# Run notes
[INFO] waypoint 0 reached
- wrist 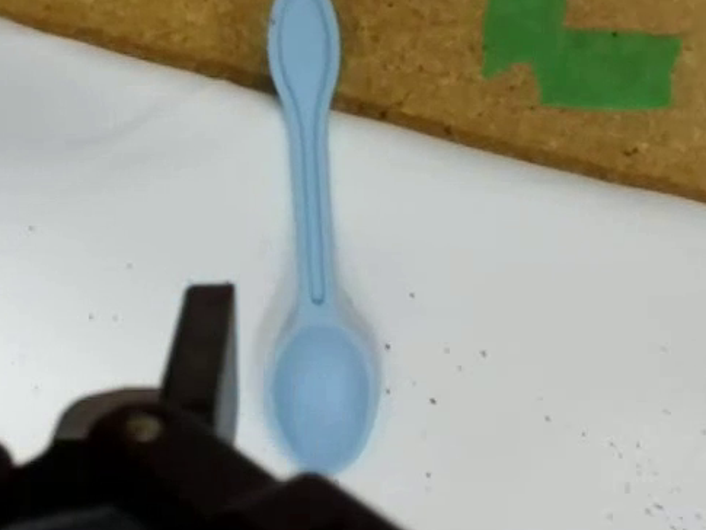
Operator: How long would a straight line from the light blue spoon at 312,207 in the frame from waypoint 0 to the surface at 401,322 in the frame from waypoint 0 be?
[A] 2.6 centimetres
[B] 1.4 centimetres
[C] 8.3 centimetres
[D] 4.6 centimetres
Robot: D
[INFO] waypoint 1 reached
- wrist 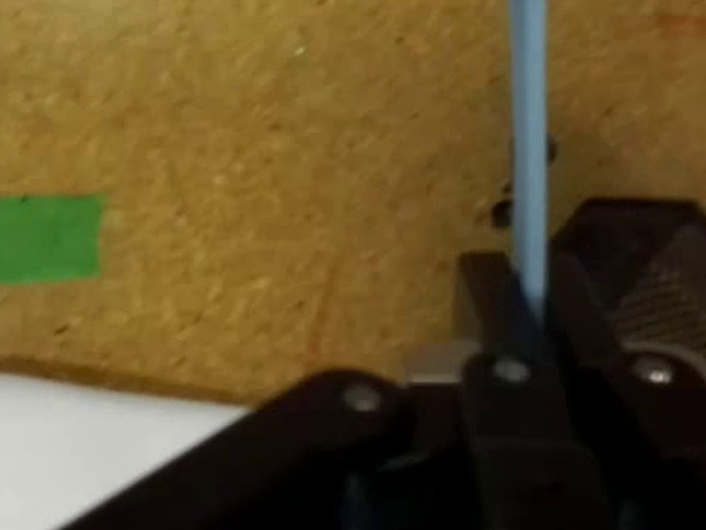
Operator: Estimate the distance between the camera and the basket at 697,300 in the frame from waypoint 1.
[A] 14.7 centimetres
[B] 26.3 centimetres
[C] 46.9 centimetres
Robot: B
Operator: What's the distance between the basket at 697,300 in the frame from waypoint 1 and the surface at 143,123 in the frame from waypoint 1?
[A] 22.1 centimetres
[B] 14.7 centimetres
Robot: B
